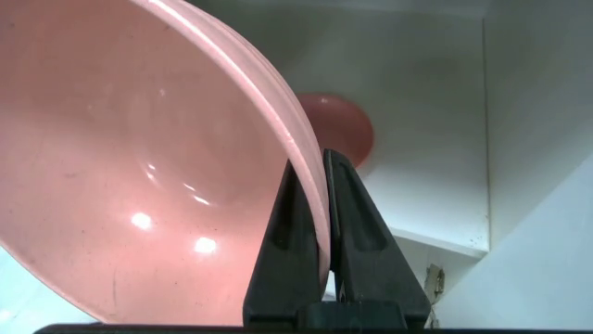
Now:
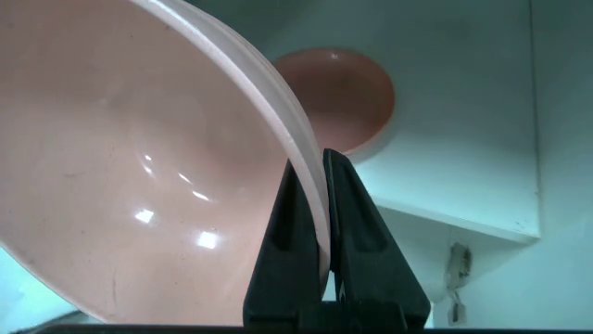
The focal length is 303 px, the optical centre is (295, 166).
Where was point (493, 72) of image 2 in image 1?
[455, 116]
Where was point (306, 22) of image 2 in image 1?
[299, 70]
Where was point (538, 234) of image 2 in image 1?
[487, 248]
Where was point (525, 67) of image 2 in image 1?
[481, 113]
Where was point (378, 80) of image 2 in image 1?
[360, 121]
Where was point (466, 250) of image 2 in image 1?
[440, 271]
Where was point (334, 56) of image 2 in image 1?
[323, 100]
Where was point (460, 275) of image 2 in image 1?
[436, 293]
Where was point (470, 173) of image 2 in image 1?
[435, 200]
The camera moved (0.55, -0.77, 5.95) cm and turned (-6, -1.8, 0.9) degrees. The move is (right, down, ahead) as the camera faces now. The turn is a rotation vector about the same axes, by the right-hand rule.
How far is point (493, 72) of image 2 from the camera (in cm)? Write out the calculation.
Same point in image 1: (455, 116)
Lens distortion: small
Corrected for the turn = (455, 116) rotated by (6, 1.8, -0.9) degrees = (470, 79)
Parallax in x = 470 - 493 = -23 px
Pixels from centre = 470 - 295 = 175 px
Depth = (focal length * move right - pixels from centre * move ahead) / parallax = (303 * 0.55 - 175 * 5.95) / (-23) = (166.65 - 1041.25) / (-23) = -874.6 / (-23) = 38.0 cm
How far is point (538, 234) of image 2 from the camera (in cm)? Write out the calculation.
Same point in image 1: (487, 248)
Lens distortion: small
Corrected for the turn = (487, 248) rotated by (6, 1.8, -0.9) degrees = (497, 213)
Parallax in x = 497 - 538 = -41 px
Pixels from centre = 497 - 295 = 202 px
Depth = (focal length * move right - pixels from centre * move ahead) / parallax = (303 * 0.55 - 202 * 5.95) / (-41) = (166.65 - 1201.9) / (-41) = -1035.25 / (-41) = 25.2 cm
